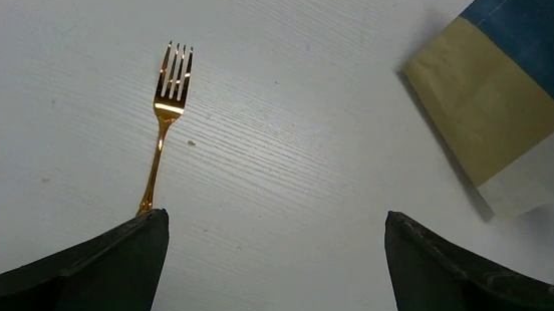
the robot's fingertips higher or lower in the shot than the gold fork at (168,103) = lower
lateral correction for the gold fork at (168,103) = left
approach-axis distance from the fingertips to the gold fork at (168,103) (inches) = 7.4
